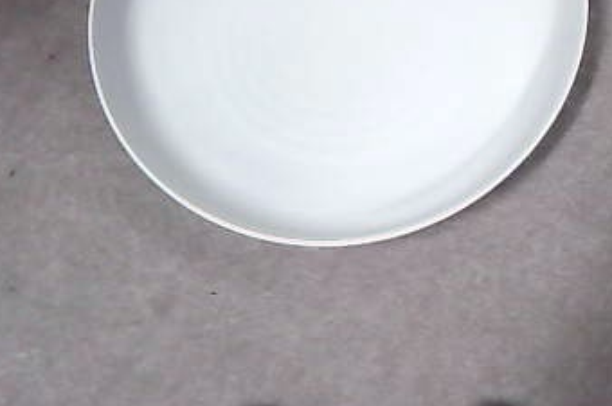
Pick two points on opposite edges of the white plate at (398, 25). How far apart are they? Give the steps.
Actual size ≈ 18.6 cm
Edge pixels: (90, 25), (585, 25)
Apparent size = 585 - 90 = 495 px
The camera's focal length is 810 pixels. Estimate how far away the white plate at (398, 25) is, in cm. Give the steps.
Depth = focal length · actual size / apparent size = 810 · 18.6 / 495 = 30.4 cm
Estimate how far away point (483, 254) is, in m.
0.293
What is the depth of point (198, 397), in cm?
29.0
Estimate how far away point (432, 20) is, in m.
0.315
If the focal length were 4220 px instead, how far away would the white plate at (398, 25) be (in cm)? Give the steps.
Depth = focal length · actual size / apparent size = 4220 · 18.6 / 495 = 158.6 cm
